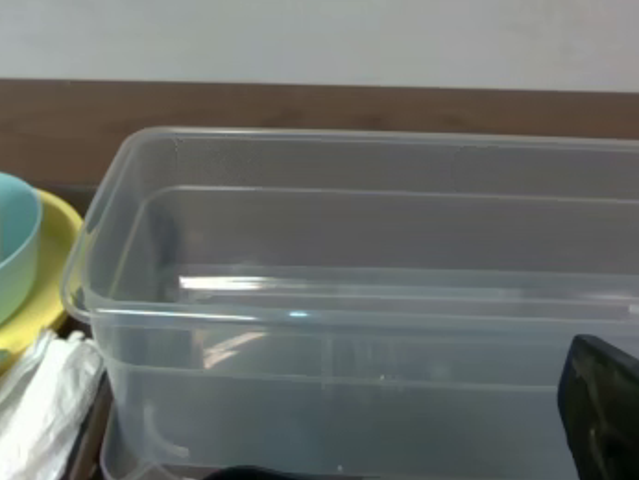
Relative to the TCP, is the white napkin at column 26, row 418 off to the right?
no
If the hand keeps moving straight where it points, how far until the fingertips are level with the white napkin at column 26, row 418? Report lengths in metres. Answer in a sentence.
The white napkin at column 26, row 418 lies ahead of the gripper tips, along the gripper axis, by 0.111m.
